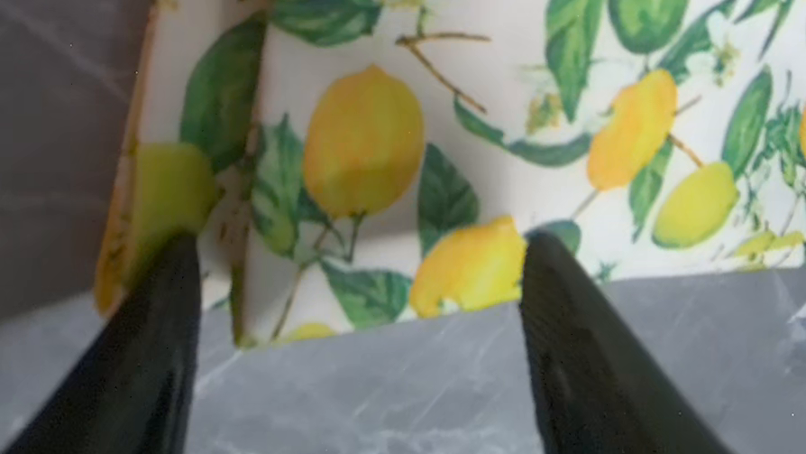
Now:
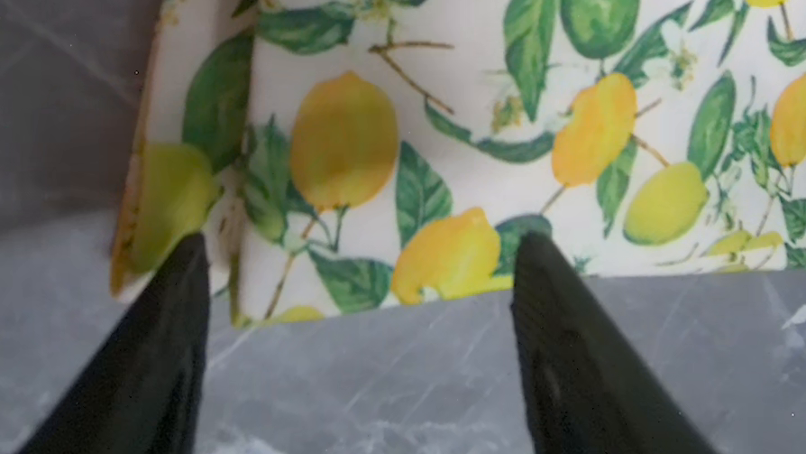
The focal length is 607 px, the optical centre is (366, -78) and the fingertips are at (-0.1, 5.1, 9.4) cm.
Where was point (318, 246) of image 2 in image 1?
[331, 257]
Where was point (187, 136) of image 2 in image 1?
[184, 135]
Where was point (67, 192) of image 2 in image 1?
[46, 198]
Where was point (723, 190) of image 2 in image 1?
[752, 190]
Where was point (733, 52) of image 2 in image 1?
[773, 46]
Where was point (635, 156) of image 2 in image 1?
[670, 157]
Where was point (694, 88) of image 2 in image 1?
[733, 84]
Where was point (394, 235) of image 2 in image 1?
[414, 244]
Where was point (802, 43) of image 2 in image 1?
out of view
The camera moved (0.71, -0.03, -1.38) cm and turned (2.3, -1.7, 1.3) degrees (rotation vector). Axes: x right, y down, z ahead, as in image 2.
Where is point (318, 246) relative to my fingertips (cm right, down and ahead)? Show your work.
Same point in image 1: (331, 257)
Lens distortion: small
With the camera's turn undone = (331, 257) rotated by (-2.3, 1.7, -1.3) degrees = (356, 290)
Shift in y = 290 - 246 = 44 px
Pixels from centre = 290 - (-78) = 368 px
Depth = (focal length · move down - pixels from centre · move ahead) / shift = (607 · (-0.03) - 368 · (-1.38)) / 44 = (-18.21 - (-507.84)) / 44 = 489.63 / 44 = 11.1 cm
Right of the camera ≈ -0.9 cm
Down from the camera ≈ 5.5 cm
From the fingertips = (right, down, depth) - fingertips = (-0.9, 5.5, 11.1) - (-0.1, 5.1, 9.4) = (-0.8, 0.4, 1.7) cm
Between the fingers? maybe
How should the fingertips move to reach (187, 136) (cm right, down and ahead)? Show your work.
Same point in image 1: (184, 135)
Lens distortion: small
With the camera's turn undone = (184, 135) rotated by (-2.3, 1.7, -1.3) degrees = (206, 165)
Shift in y = 165 - 136 = 29 px
Pixels from centre = 165 - (-78) = 243 px
Depth = (focal length · move down - pixels from centre · move ahead) / shift = (607 · (-0.03) - 243 · (-1.38)) / 29 = (-18.21 - (-335.34)) / 29 = 317.13 / 29 = 10.9 cm
Right of the camera ≈ -3.2 cm
Down from the camera ≈ 3.6 cm
From the fingertips = (right, down, depth) - fingertips = (-3.2, 3.6, 10.9) - (-0.1, 5.1, 9.4) = (-3.1, -1.5, 1.5) cm
Between the fingers? no
